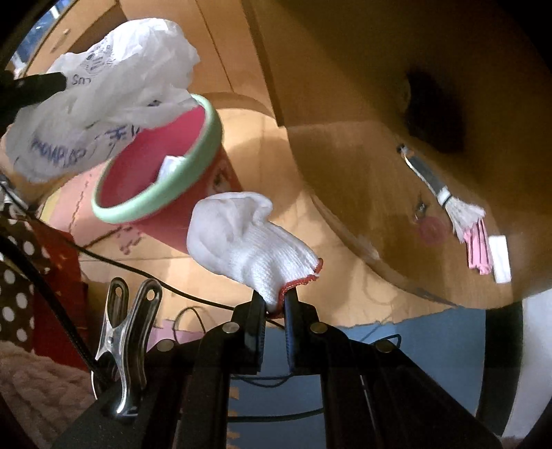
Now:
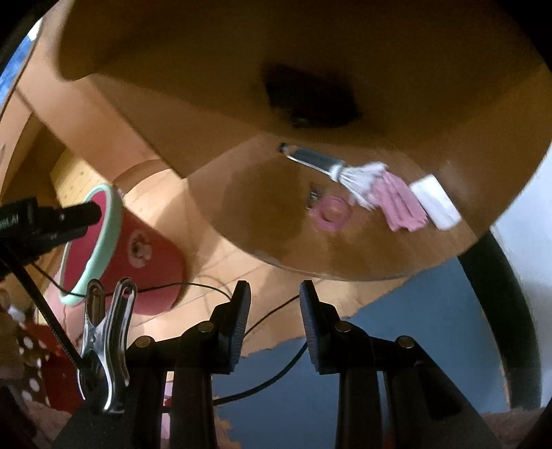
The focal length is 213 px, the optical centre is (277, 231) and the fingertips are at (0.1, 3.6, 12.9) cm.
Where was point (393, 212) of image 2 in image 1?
[478, 254]
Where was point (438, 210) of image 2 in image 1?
[500, 267]
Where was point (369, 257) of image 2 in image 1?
[448, 280]
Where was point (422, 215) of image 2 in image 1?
[491, 265]
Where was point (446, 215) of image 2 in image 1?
[504, 273]
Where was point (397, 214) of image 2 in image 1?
[479, 257]
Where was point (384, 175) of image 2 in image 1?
[479, 220]
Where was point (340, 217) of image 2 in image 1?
[437, 238]
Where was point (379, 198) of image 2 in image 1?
[470, 237]
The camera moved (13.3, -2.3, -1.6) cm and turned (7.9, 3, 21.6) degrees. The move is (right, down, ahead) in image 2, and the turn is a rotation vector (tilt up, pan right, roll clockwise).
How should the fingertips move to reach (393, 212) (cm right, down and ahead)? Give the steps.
In image 1: (478, 254)
Lens distortion: too large to triangulate
Depth ~ 24.1 cm
Right of the camera ~ 14.8 cm
Down from the camera ~ -2.4 cm
Offset = (right, down, depth) - fingertips = (14.8, -2.4, 24.1) - (0.1, 3.6, 12.9) = (14.7, -6.0, 11.2) cm
Would the fingertips close on that exact spot? no
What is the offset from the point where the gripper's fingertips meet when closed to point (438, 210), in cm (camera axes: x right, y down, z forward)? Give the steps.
In image 1: (500, 267)
Lens distortion: too large to triangulate
Depth ~ 23.2 cm
Right of the camera ~ 22.3 cm
Down from the camera ~ -2.9 cm
Offset = (right, down, depth) - fingertips = (22.3, -2.9, 23.2) - (0.1, 3.6, 12.9) = (22.2, -6.5, 10.3) cm
Would the fingertips close on that exact spot? no
